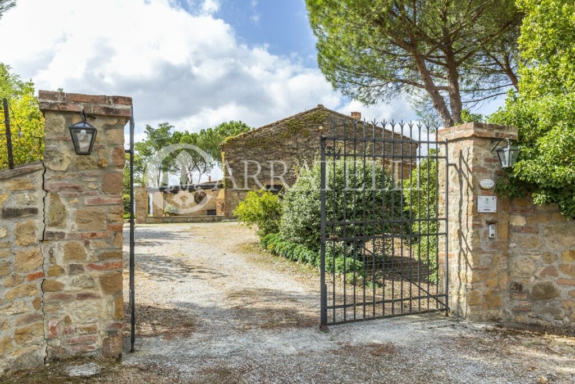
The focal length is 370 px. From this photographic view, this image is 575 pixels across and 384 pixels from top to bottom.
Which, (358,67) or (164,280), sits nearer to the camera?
(164,280)

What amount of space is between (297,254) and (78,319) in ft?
17.2

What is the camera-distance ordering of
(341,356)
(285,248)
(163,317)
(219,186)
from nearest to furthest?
1. (341,356)
2. (163,317)
3. (285,248)
4. (219,186)

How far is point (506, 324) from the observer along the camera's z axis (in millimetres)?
4383

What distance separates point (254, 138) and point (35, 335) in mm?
15719

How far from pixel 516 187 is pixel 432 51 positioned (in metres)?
6.89

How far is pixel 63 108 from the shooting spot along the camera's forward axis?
10.1 feet

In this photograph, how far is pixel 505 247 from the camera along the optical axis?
445cm

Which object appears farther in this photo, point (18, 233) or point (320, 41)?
point (320, 41)

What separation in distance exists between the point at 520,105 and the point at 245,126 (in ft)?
103

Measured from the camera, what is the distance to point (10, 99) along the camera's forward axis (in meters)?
8.57

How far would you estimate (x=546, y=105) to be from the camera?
14.1 feet

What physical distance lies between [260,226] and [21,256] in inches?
296

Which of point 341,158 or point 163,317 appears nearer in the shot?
point 163,317

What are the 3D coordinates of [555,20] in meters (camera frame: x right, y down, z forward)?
(4.10, -2.62, 5.61)

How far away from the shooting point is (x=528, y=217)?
4.44 meters

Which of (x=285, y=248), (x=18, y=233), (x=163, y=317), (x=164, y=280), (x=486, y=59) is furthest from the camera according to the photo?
(x=486, y=59)

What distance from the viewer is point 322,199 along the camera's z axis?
4.05 m

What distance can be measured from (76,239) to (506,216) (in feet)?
15.3

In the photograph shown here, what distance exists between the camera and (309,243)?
313 inches

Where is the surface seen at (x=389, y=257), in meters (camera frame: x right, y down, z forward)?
(2.15, 1.37, 7.69)

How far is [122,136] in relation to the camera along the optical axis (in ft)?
10.8

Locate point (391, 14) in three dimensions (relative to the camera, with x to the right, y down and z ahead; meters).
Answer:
(2.87, -4.87, 10.08)
